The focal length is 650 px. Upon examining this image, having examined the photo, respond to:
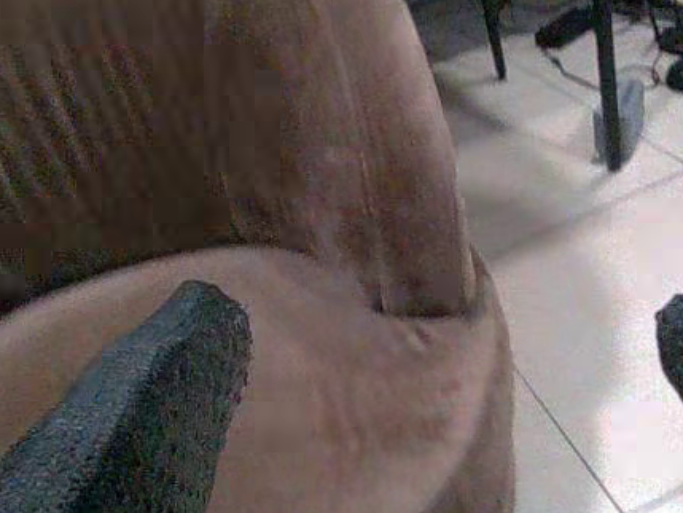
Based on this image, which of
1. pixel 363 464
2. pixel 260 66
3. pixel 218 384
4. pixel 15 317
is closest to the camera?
pixel 218 384

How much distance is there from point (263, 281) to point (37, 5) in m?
0.400

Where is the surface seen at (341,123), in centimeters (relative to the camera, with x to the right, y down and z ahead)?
(0.1, -11.2, 55.0)

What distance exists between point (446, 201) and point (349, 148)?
0.093m

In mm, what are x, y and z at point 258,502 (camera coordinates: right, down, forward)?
(-63, 189, 500)

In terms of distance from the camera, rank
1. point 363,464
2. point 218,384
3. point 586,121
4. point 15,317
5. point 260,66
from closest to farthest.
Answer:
point 218,384
point 363,464
point 260,66
point 15,317
point 586,121

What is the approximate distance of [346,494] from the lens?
0.499 metres

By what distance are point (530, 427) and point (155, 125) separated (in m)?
0.642

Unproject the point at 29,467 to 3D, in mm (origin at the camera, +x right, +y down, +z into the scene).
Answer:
(-30, 20, 65)

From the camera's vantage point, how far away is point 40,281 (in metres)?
0.856

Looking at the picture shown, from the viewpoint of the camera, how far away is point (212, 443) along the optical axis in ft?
0.274

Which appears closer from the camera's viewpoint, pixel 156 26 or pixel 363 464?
pixel 363 464

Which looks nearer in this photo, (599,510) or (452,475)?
(452,475)

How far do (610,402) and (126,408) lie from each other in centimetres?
94.6

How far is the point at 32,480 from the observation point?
0.064 meters

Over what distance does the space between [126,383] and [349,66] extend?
0.509 meters

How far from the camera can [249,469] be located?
0.520 metres

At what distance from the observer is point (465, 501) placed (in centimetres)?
54.7

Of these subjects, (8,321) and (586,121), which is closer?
(8,321)

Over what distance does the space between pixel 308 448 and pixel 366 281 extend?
16.9cm

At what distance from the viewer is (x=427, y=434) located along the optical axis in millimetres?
528

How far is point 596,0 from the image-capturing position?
109.2cm

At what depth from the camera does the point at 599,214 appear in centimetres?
120.9
